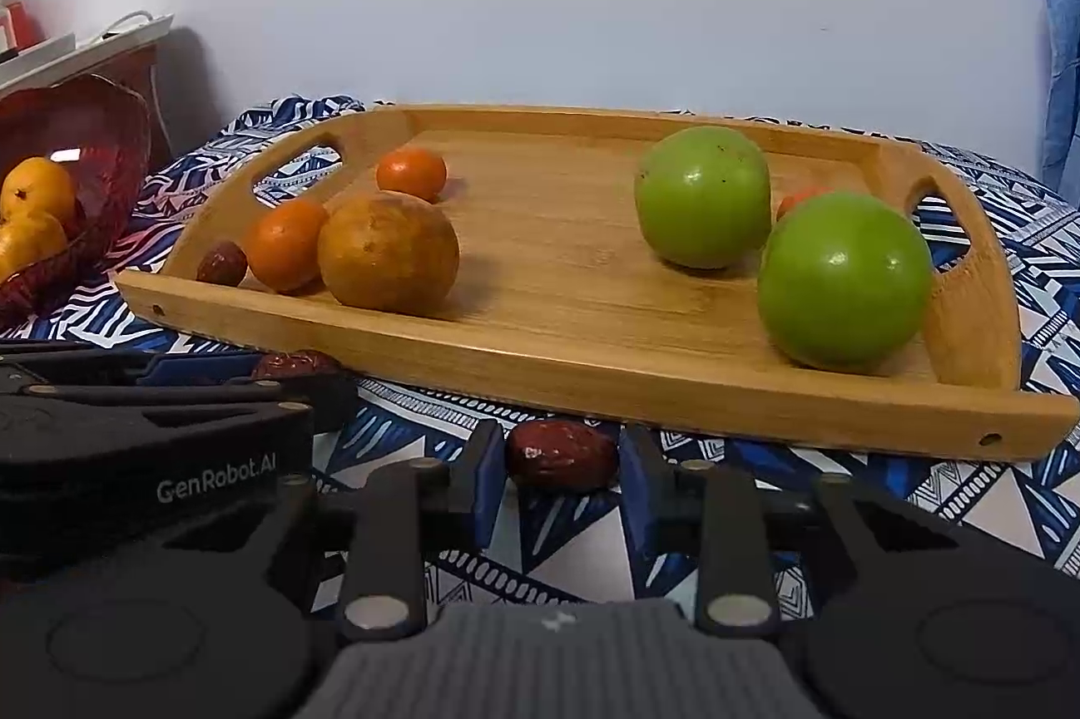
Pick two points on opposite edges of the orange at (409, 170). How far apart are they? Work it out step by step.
True span ≈ 3.7 cm
Edges: (378, 163), (446, 180)
Span in pixels = √((446 − 378)² + (180 − 163)²) = 70 px
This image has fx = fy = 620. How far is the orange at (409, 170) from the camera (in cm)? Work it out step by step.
Depth = focal length × true span ÷ span in pixels = 620 × 3.7 ÷ 70 = 32.8 cm
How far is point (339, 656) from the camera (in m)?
0.049
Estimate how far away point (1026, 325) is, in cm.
22.5
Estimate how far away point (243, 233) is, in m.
0.279
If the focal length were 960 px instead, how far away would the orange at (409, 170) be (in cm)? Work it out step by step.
Depth = focal length × true span ÷ span in pixels = 960 × 3.7 ÷ 70 = 50.7 cm
